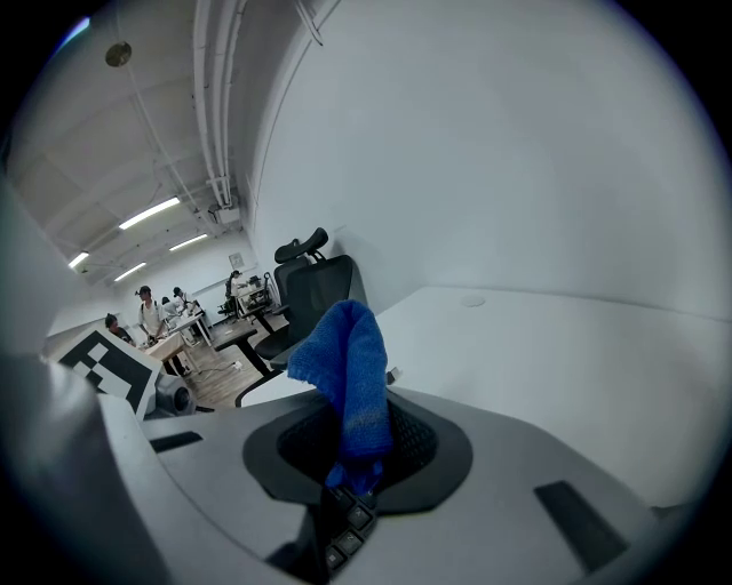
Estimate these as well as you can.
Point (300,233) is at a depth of 1288 mm.
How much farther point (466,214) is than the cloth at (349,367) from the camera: 279 mm.
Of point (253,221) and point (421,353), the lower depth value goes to point (421,353).
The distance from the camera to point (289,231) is 1448 mm.
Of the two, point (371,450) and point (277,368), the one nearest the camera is point (371,450).
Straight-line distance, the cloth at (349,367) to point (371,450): 45 mm.
